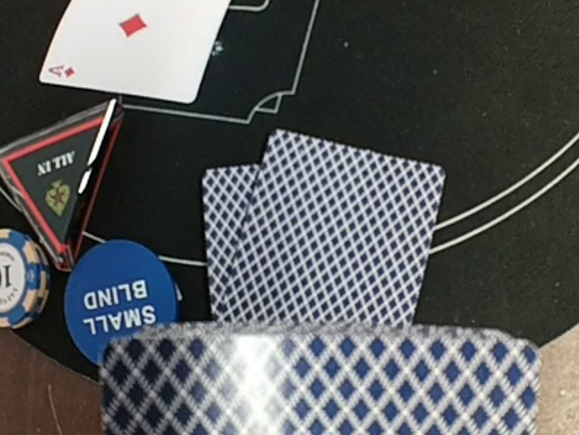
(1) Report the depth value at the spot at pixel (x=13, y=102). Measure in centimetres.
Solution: 20.5 centimetres.
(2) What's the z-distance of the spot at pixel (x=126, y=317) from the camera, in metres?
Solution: 0.170 metres.
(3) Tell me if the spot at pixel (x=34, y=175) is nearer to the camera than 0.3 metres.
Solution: Yes.
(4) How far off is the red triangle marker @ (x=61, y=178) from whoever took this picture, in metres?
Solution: 0.184 metres.
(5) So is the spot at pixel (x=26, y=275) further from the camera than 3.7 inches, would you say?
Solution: Yes.
